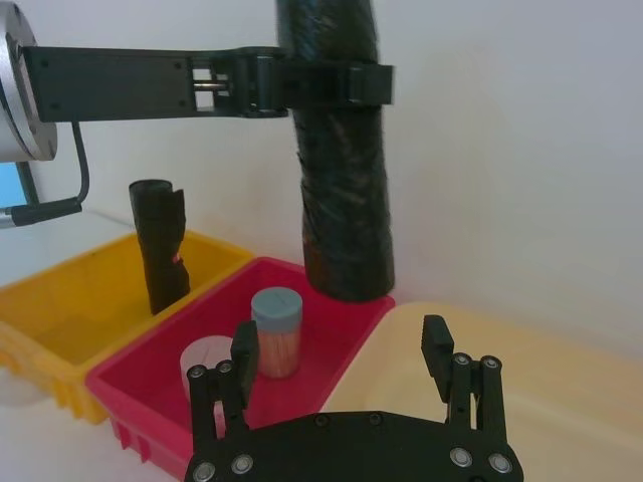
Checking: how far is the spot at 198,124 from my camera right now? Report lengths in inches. About 21.1 inches.
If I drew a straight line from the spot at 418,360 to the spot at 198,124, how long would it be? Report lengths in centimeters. About 41.1 centimeters.
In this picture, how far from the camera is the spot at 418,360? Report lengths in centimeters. About 41.3 centimeters.
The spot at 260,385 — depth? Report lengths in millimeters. About 398 millimeters.
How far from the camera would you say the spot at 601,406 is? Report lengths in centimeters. About 35.0 centimeters.
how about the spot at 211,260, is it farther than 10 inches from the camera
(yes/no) Yes.
